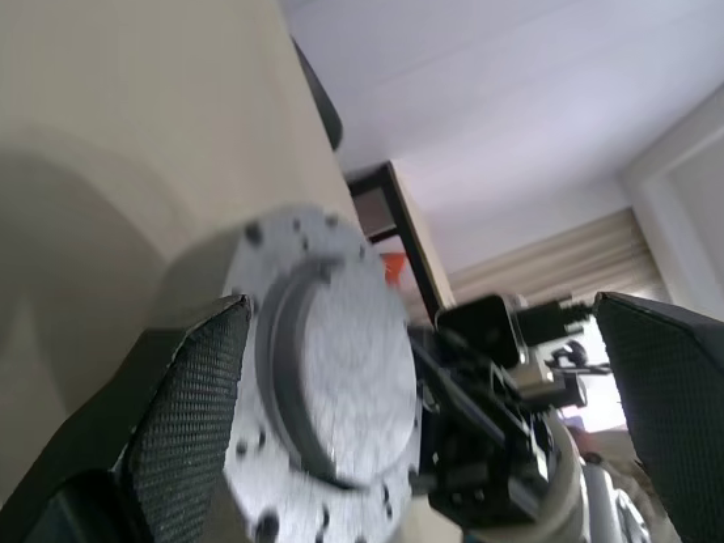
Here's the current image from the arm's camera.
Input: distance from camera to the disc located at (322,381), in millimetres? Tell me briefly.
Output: Around 125 mm.
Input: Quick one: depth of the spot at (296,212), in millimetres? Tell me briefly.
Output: 146 mm, roughly.
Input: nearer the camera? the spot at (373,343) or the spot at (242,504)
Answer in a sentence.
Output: The spot at (242,504) is closer to the camera.
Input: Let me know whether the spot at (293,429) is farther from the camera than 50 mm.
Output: Yes.
